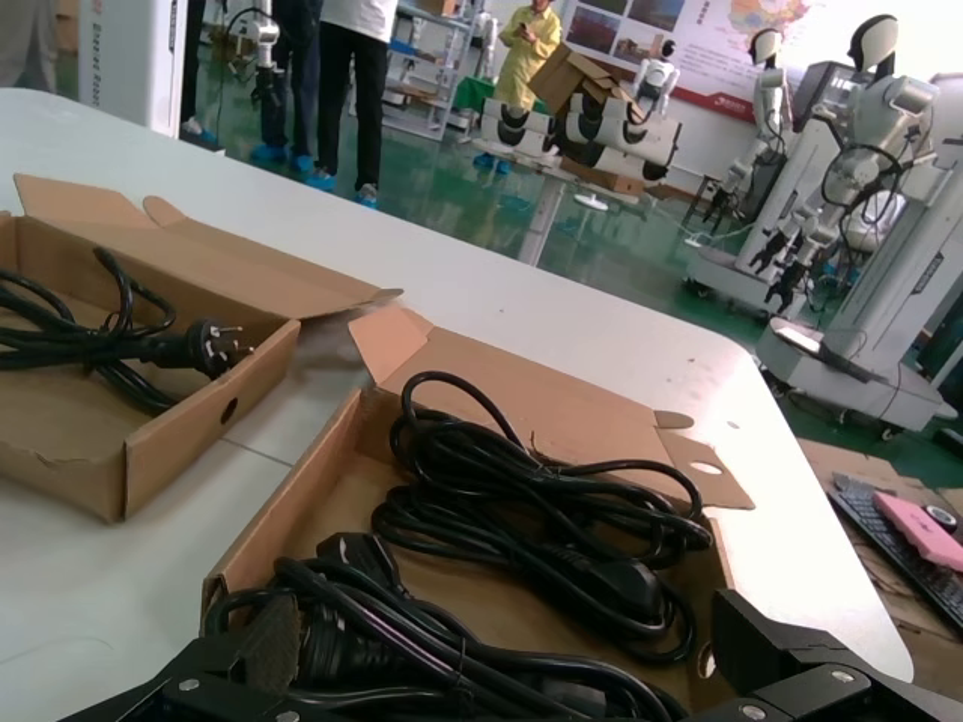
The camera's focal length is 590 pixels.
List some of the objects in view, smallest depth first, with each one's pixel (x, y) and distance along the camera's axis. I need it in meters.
1. black power cable: [376, 650], 0.233 m
2. open brown cardboard box: [66, 433], 0.338 m
3. black power cable: [592, 545], 0.346 m
4. black power cable: [56, 337], 0.371 m
5. open brown cardboard box: [339, 482], 0.374 m
6. black keyboard: [939, 585], 0.970 m
7. white humanoid robot: [888, 118], 2.098 m
8. white humanoid robot: [771, 101], 3.184 m
9. white humanoid robot: [486, 26], 3.953 m
10. metal shelf rack: [417, 100], 4.143 m
11. white humanoid robot: [655, 81], 4.168 m

